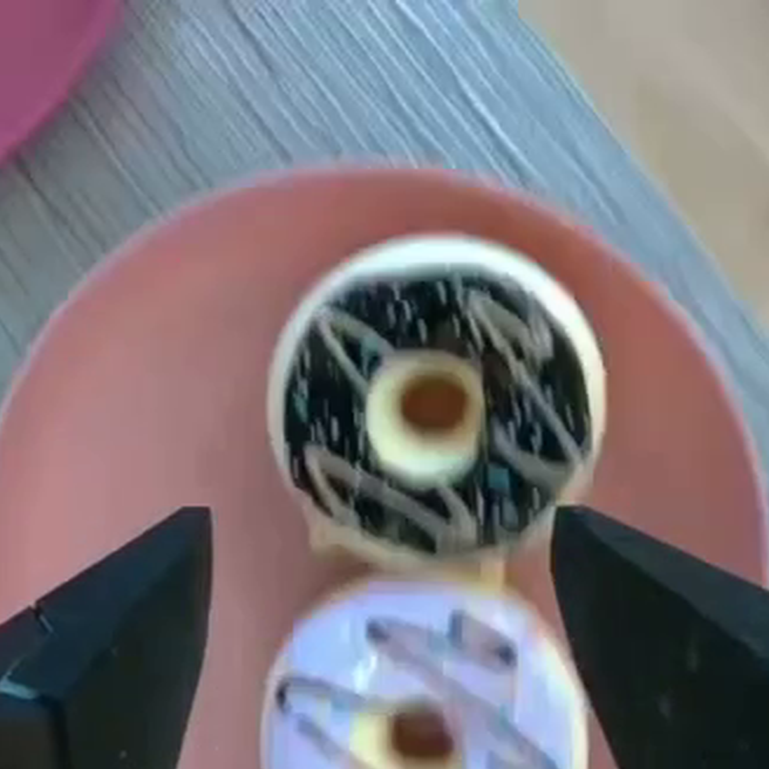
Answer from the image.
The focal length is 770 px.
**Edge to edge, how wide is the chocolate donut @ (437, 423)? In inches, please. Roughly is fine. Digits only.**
3

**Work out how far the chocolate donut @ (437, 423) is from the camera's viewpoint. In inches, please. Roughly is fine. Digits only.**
7

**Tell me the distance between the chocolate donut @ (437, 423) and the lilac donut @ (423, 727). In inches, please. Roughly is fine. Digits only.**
3

